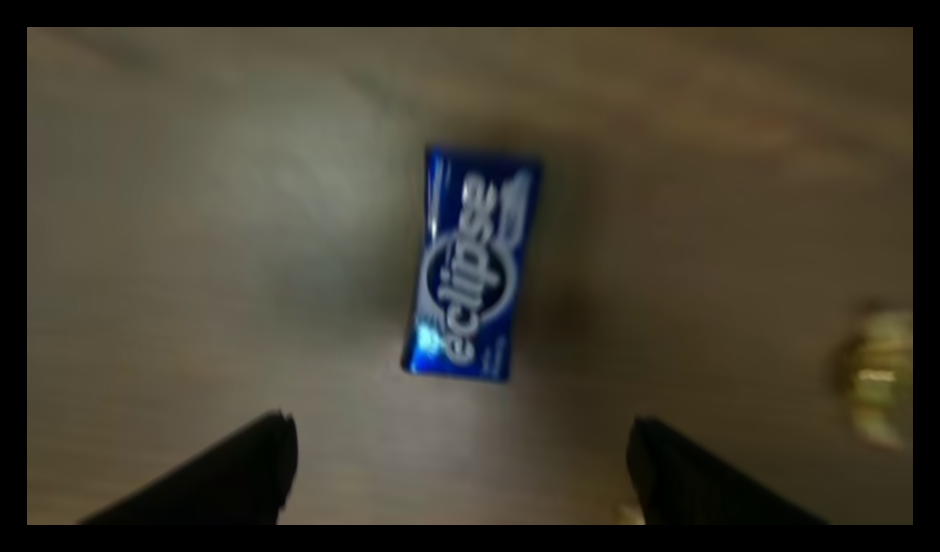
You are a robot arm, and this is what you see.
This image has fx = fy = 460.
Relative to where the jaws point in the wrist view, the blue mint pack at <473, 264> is 0.4 inches up.
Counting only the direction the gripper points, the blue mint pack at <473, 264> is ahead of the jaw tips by 2.3 inches.
